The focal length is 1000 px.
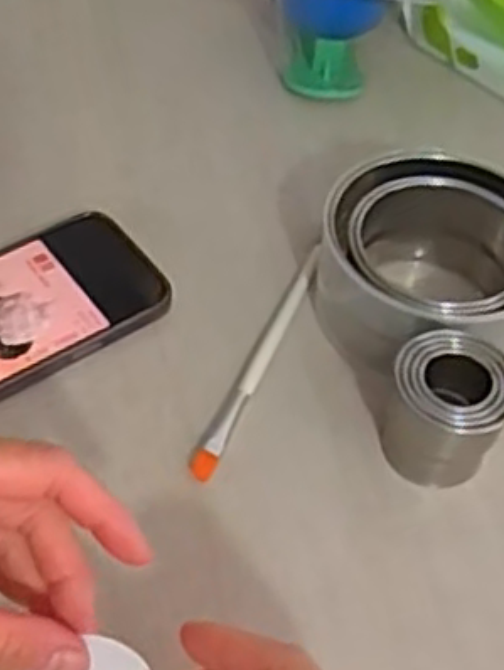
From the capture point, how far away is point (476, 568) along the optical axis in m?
0.436

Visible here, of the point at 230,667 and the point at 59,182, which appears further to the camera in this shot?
the point at 59,182

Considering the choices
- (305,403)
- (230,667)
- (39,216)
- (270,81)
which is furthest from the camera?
(270,81)

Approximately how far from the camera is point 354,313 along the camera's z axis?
0.510 meters

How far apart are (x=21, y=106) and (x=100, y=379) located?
0.222m

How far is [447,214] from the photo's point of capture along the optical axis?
508mm

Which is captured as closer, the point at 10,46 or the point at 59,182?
the point at 59,182

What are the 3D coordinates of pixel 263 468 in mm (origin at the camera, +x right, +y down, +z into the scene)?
(5, 61, 454)

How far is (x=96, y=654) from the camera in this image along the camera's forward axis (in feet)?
1.081

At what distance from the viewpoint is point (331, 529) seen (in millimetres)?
439

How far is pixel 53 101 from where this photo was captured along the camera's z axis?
621 millimetres

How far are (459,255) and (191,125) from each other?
18.7cm

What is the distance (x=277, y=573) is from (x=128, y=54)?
37.2cm

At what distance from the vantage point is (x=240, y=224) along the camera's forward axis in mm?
558

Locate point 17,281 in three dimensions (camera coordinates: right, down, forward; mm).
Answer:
(-117, -26, 501)

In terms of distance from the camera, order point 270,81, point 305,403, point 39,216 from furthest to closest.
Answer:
point 270,81, point 39,216, point 305,403

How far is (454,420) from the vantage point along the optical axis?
428 mm

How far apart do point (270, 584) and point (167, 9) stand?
412 mm

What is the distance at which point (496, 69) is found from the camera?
61.2 cm

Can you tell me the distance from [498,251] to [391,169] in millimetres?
67

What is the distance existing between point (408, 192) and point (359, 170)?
28mm

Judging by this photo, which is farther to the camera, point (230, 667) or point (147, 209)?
point (147, 209)

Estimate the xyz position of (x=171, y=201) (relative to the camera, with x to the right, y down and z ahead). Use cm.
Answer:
(-4.6, -7.5, 57.2)
